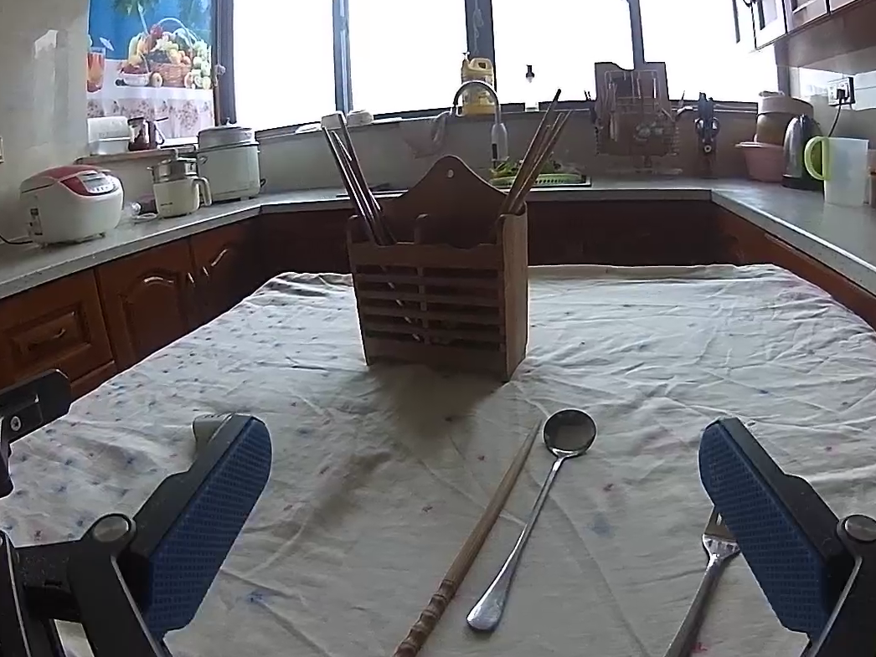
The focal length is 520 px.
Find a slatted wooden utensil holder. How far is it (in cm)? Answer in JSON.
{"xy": [440, 297], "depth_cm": 43.1}
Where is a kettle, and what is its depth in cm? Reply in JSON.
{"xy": [798, 177], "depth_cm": 131.9}
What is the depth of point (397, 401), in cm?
40.0
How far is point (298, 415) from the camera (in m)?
0.376
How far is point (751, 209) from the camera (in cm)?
97.0
